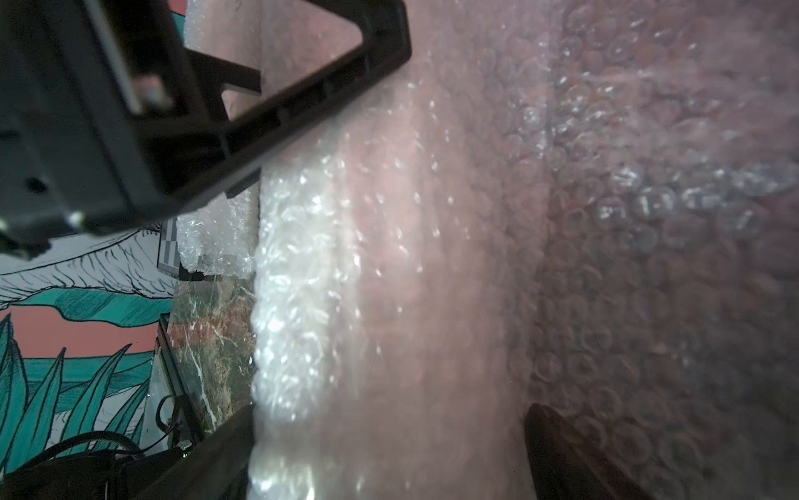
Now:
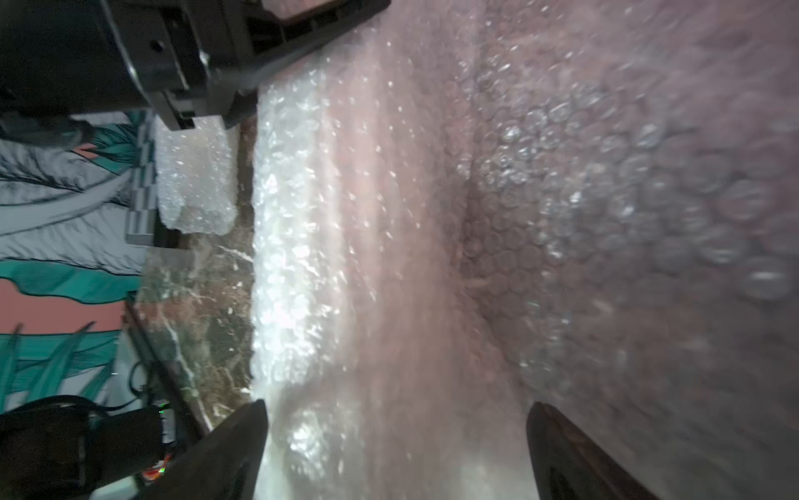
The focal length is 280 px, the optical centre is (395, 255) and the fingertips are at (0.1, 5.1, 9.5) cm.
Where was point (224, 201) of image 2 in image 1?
[242, 250]
